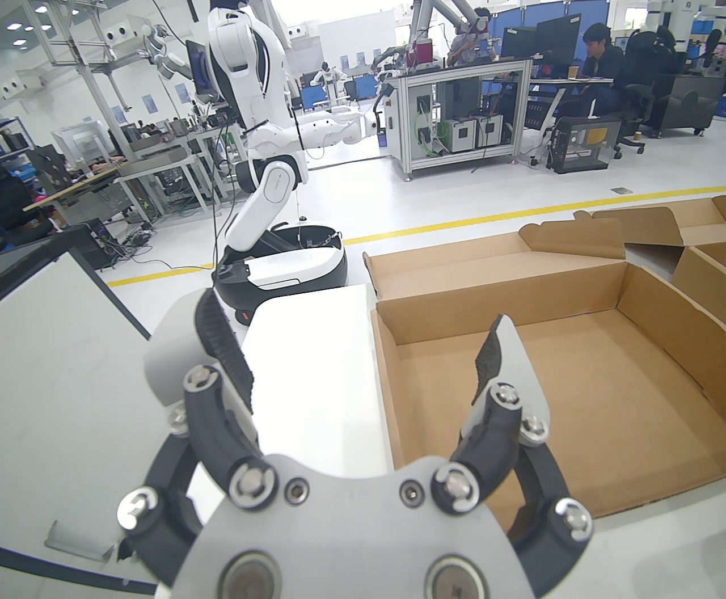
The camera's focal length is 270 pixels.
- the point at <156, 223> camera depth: 3.2 metres.
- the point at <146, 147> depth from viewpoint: 3.0 metres.
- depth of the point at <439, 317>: 0.3 metres.
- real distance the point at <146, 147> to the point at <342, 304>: 4.0 metres.
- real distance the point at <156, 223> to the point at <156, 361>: 4.1 metres.
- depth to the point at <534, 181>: 2.3 metres.
